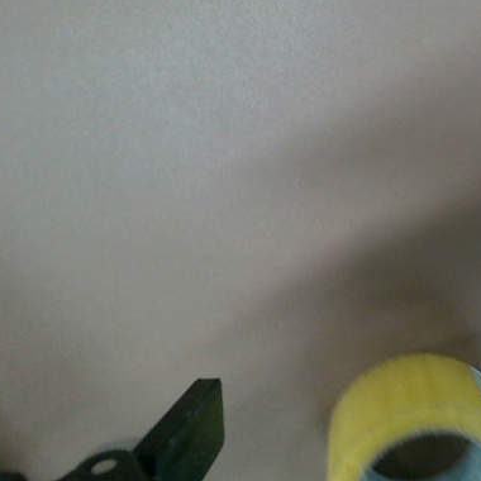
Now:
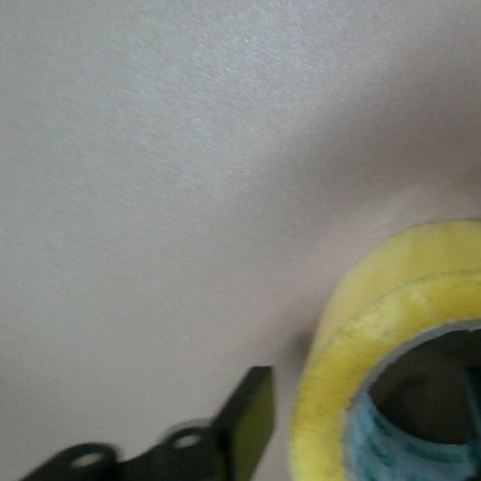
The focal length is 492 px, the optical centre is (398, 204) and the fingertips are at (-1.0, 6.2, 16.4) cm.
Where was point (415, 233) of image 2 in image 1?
[406, 364]
